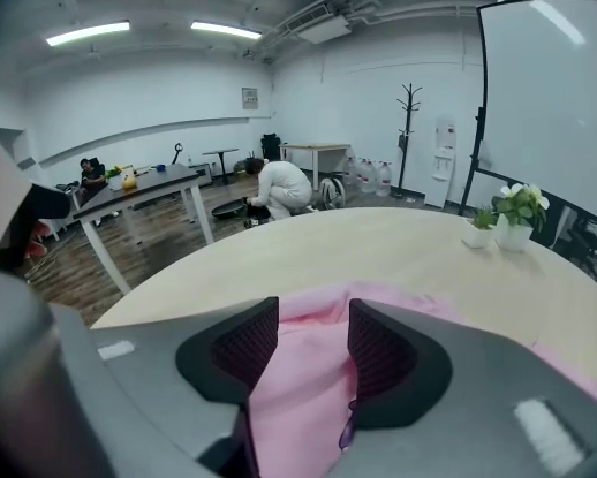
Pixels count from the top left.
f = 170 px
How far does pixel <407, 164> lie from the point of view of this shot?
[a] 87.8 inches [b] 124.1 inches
[a] 87.8 inches
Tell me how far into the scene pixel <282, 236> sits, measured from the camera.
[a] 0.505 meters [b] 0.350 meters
[b] 0.350 meters
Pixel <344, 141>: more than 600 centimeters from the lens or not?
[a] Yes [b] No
[b] No
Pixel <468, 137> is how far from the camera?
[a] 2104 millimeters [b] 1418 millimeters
[b] 1418 millimeters
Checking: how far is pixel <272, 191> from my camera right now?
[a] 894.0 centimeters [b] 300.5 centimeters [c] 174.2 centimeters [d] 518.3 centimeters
[c] 174.2 centimeters
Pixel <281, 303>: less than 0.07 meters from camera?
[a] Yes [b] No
[b] No
